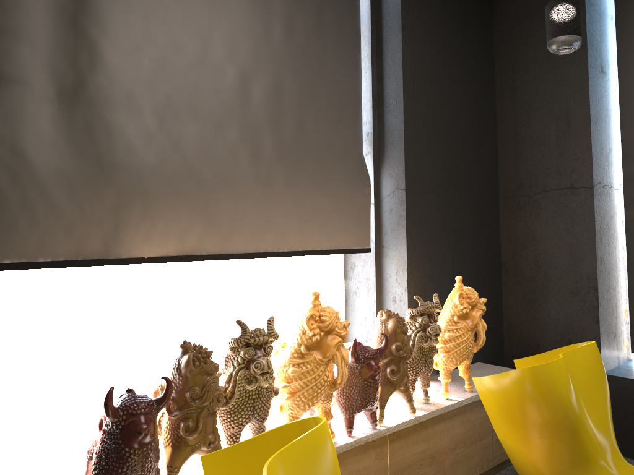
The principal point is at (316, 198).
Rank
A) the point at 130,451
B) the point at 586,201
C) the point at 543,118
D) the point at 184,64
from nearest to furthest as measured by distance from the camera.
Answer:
the point at 130,451 → the point at 184,64 → the point at 586,201 → the point at 543,118

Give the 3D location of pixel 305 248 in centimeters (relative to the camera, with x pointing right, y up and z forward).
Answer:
(-6, -29, 310)

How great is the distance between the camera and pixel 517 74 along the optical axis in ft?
13.3

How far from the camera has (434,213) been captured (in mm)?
3564

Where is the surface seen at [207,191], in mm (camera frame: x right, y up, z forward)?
(-538, 32, 2682)

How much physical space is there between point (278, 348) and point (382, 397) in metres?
0.55

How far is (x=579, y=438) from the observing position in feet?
7.36

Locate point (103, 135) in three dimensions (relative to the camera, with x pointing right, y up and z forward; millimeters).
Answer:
(-915, 269, 2349)

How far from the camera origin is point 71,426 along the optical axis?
248cm

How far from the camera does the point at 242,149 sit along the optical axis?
285cm

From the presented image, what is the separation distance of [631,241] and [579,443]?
2057 millimetres

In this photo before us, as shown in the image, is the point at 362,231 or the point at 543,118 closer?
the point at 362,231

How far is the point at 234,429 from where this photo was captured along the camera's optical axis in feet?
6.78

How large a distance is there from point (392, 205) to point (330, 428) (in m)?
1.51

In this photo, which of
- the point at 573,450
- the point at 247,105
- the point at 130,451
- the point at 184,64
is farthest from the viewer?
the point at 247,105

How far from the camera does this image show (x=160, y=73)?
255 cm

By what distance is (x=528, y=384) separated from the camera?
7.50 feet

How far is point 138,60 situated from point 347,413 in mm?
1833

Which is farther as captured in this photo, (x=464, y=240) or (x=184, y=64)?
(x=464, y=240)

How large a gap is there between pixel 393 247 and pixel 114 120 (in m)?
1.83

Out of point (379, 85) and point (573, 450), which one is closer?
point (573, 450)

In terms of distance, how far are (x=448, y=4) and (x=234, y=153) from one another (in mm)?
2010

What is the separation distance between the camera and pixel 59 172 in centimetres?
224
